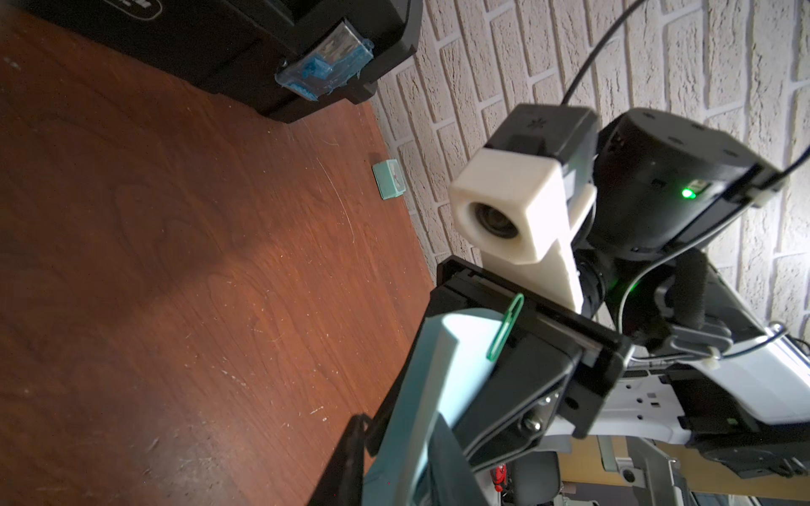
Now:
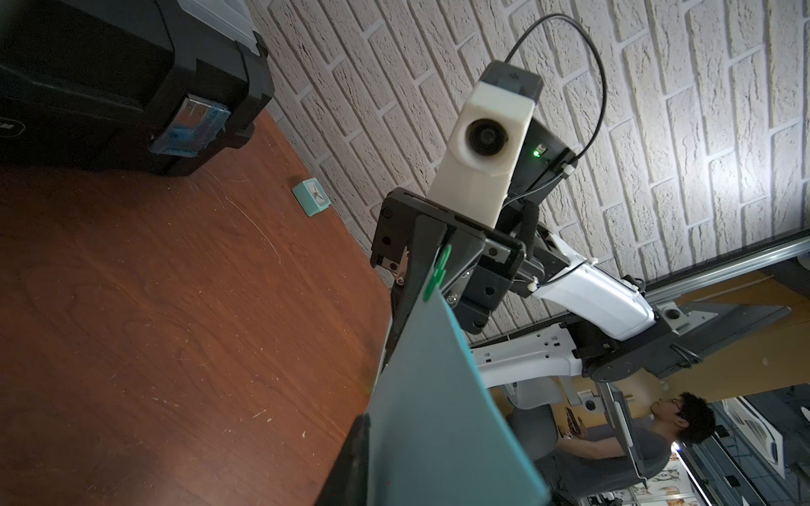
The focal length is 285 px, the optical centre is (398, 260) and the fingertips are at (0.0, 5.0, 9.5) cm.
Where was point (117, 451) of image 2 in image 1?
[179, 430]
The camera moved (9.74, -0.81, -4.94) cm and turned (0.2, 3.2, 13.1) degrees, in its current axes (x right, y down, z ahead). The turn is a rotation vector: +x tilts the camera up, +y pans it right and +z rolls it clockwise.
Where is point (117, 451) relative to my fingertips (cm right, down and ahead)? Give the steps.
Same point in image 1: (179, 430)
Lens distortion: small
Corrected for the turn = (179, 430) rotated by (-0.2, -3.2, -13.1) degrees = (199, 488)
Disparity in x = 199 - 117 = 82 px
Pixels from centre = 199 - 398 = -199 px
Depth = (focal length · move right - pixels from centre · move ahead) / disparity = (285 · 9.74 - (-199) · (-4.94)) / 82 = (2775.9 - 983.06) / 82 = 1792.84 / 82 = 21.9 cm
Right of the camera ≈ -21.7 cm
Down from the camera ≈ 13.7 cm
Offset = (right, down, depth) - fingertips = (-21.7, 13.7, 21.9) - (0.0, 5.0, 9.5) = (-21.7, 8.7, 12.4) cm
Between the fingers? no
